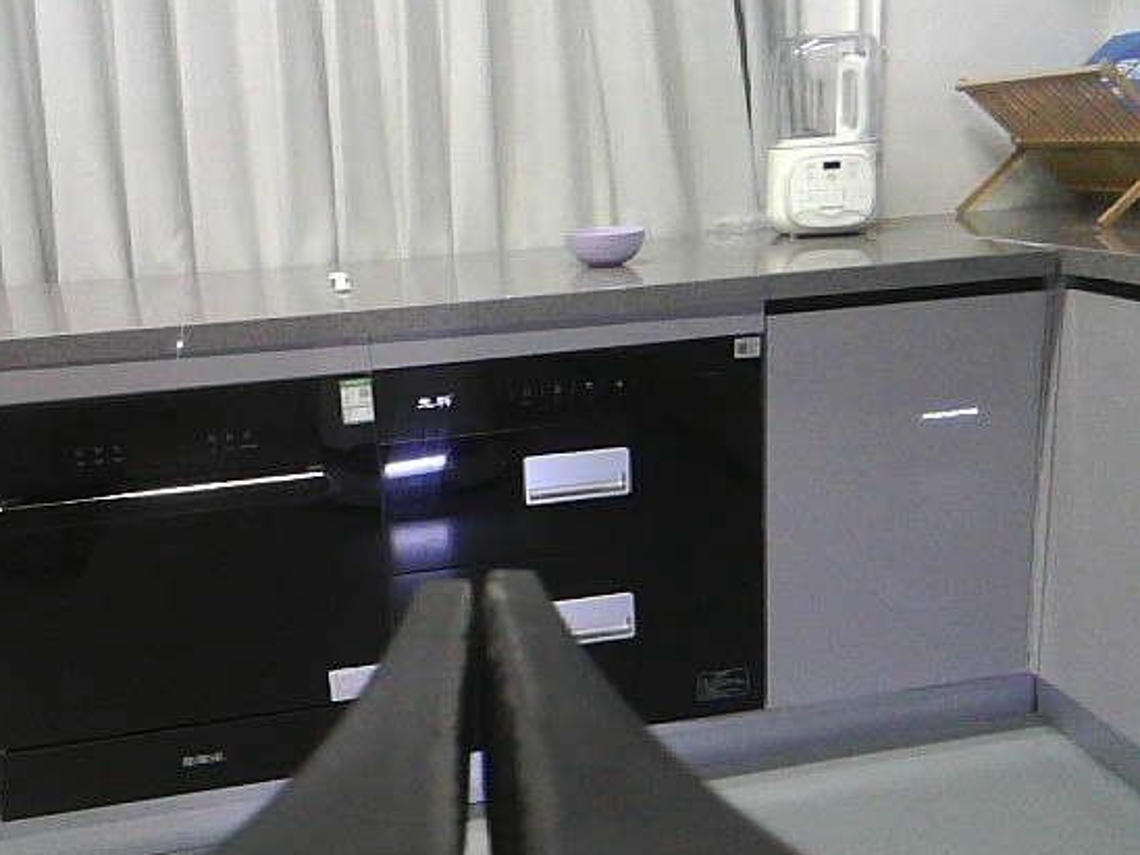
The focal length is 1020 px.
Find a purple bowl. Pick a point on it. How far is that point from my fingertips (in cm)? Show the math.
Where the fingertips would meet: at (474, 640), depth ~ 12.0 cm
Purple bowl: at (608, 242), depth ~ 165.4 cm
Forward = object depth - fingertip depth = 165.4 - 12.0 = 153.4 cm
Right of the fingertips ~ 21.9 cm
Down from the fingertips ~ -26.0 cm
Distance = sqrt(forward**2 + right**2 + down**2) = sqrt(153.4**2 + 21.9**2 + (-26.0)**2) = 157.1 cm
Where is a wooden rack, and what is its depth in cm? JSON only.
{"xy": [1066, 138], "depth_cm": 197.0}
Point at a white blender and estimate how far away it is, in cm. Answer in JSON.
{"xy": [824, 138], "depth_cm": 189.8}
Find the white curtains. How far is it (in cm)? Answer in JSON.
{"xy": [288, 75], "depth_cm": 193.0}
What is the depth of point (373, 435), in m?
1.469
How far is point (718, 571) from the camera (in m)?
1.609
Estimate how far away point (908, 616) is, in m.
1.681
